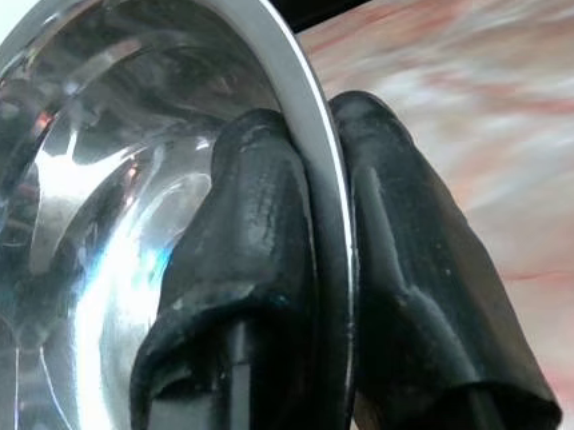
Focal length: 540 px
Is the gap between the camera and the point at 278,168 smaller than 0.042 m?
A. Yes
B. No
B
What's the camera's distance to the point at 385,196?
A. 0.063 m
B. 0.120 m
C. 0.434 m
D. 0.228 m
A
